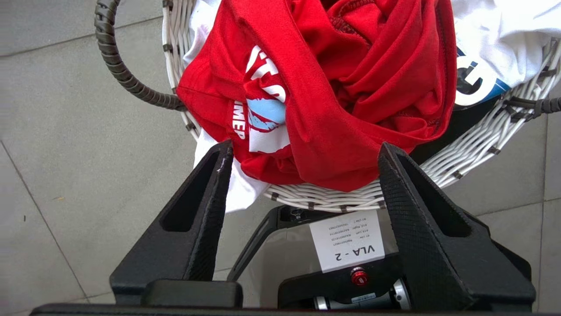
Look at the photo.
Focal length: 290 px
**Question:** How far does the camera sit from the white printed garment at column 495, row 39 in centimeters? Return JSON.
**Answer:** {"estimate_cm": 25.4}

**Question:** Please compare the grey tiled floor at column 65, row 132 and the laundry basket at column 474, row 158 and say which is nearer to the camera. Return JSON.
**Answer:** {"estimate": "laundry basket"}

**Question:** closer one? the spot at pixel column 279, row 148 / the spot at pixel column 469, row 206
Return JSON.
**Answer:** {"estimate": "spot at pixel column 279, row 148"}

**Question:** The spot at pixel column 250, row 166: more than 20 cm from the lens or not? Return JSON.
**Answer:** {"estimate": true}

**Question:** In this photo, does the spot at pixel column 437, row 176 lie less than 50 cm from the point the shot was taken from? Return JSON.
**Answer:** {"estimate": true}

